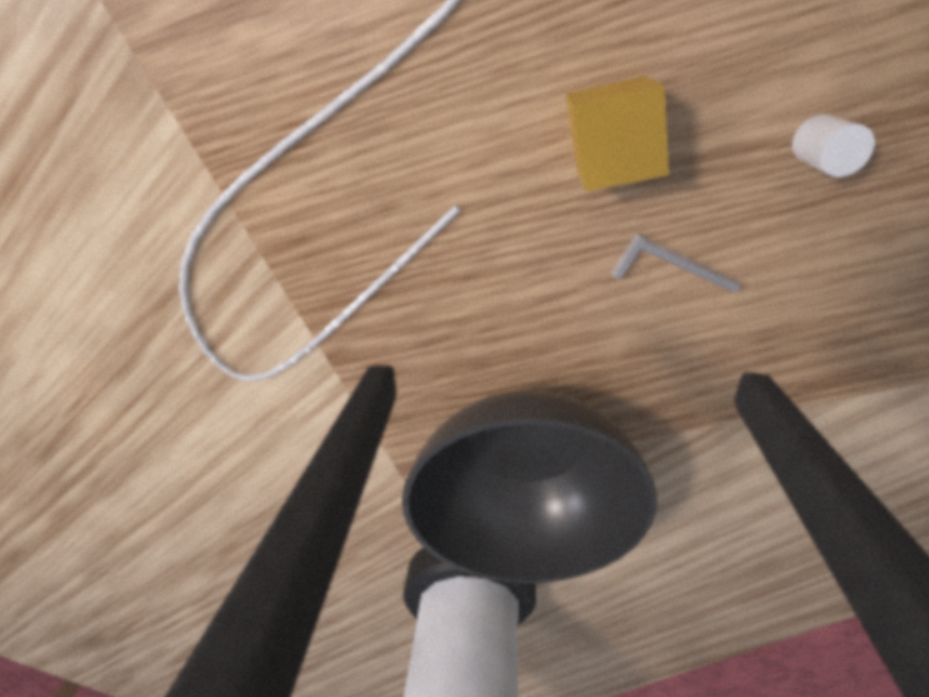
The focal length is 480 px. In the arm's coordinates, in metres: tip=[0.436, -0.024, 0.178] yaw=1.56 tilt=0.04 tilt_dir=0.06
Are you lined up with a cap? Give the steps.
Cap: pixel (833, 144)
Where the gripper would land: (542, 194)
Offset right in the image: about 0.098 m
Offset up in the image: about 0.026 m
Image right, in the arm's axes = (cos(yaw), sin(yaw)) = (cos(1.56), sin(1.56)) = (0.011, 1.000)
Image up, in the arm's axes = (-sin(yaw), cos(yaw)) = (-1.000, 0.011)
Move = offset right * image right + offset up * image up = 0.098 * (0.011, 1.000) + 0.026 * (-1.000, 0.011) = (-0.025, 0.098) m
New position = tip + move = (0.436, -0.024) + (-0.025, 0.098) = (0.411, 0.074) m
Distance to move = sqrt((-0.025)^2 + 0.098^2) = 0.101 m
Lined up (within 0.02 m)? 0.101 >= 0.02, so no
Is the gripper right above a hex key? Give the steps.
Hex key: pixel (671, 259)
Where the gripper would land: (542, 194)
Offset right in the image: about 0.056 m
Offset up in the image: about -0.025 m
Image right, in the arm's axes = (cos(yaw), sin(yaw)) = (cos(1.56), sin(1.56)) = (0.011, 1.000)
Image up, in the arm's axes = (-sin(yaw), cos(yaw)) = (-1.000, 0.011)
Move = offset right * image right + offset up * image up = 0.056 * (0.011, 1.000) + (-0.025) * (-1.000, 0.011) = (0.026, 0.056) m
New position = tip + move = (0.436, -0.024) + (0.026, 0.056) = (0.462, 0.032) m
Distance to move = sqrt(0.026^2 + 0.056^2) = 0.062 m
Lined up (within 0.02 m)? 0.062 >= 0.02, so no
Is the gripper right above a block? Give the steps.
Block: pixel (619, 131)
Where the gripper would land: (542, 194)
Offset right in the image: about 0.022 m
Offset up in the image: about 0.030 m
Image right, in the arm's axes = (cos(yaw), sin(yaw)) = (cos(1.56), sin(1.56)) = (0.011, 1.000)
Image up, in the arm's axes = (-sin(yaw), cos(yaw)) = (-1.000, 0.011)
Move = offset right * image right + offset up * image up = 0.022 * (0.011, 1.000) + 0.030 * (-1.000, 0.011) = (-0.030, 0.022) m
New position = tip + move = (0.436, -0.024) + (-0.030, 0.022) = (0.406, -0.002) m
Distance to move = sqrt((-0.030)^2 + 0.022^2) = 0.037 m
Lined up (within 0.02 m)? 0.037 >= 0.02, so no
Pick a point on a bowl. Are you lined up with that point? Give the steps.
Bowl: pixel (529, 490)
Where the gripper would land: (542, 194)
Offset right in the image: about 0.000 m
Offset up in the image: about -0.173 m
Image right, in the arm's axes = (cos(yaw), sin(yaw)) = (cos(1.56), sin(1.56)) = (0.011, 1.000)
Image up, in the arm's axes = (-sin(yaw), cos(yaw)) = (-1.000, 0.011)
Move = offset right * image right + offset up * image up = 0.000 * (0.011, 1.000) + (-0.173) * (-1.000, 0.011) = (0.173, -0.002) m
New position = tip + move = (0.436, -0.024) + (0.173, -0.002) = (0.609, -0.026) m
Distance to move = sqrt(0.173^2 + (-0.002)^2) = 0.173 m
Lined up (within 0.02 m)? 0.173 >= 0.02, so no
